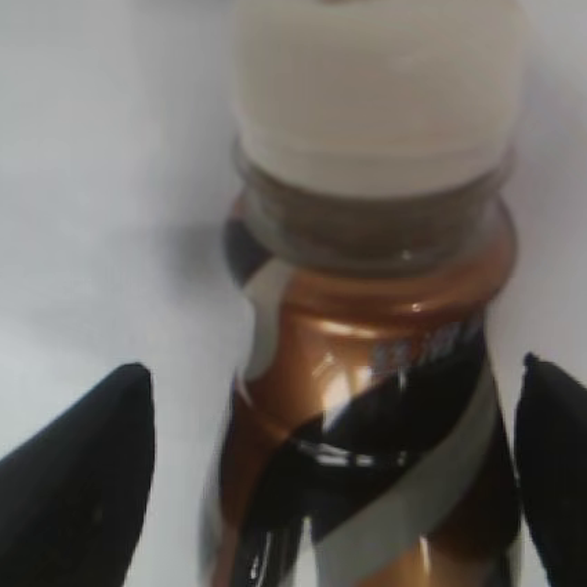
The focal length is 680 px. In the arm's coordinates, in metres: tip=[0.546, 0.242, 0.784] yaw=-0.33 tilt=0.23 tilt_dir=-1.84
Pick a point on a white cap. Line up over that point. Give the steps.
White cap: at (373, 24)
Spot straight below the gripper: (337, 411)
Offset right in the image ≈ 0.005 m
Offset up in the image ≈ 0.064 m
Image right, in the arm's axes = (cos(yaw), sin(yaw)) = (cos(-0.33), sin(-0.33)) = (0.946, -0.324)
Image up, in the arm's axes = (-sin(yaw), cos(yaw)) = (0.324, 0.946)
Move = offset right · image right + offset up · image up = 0.005 · (0.946, -0.324) + 0.064 · (0.324, 0.946) = (0.025, 0.059) m
Target = tip + move = (0.546, 0.242) + (0.025, 0.059) = (0.571, 0.301) m
Distance to move = √(0.025² + 0.059²) = 0.064 m
Lined up before the move (within 0.02 m)? 0.064 ≥ 0.02, so no
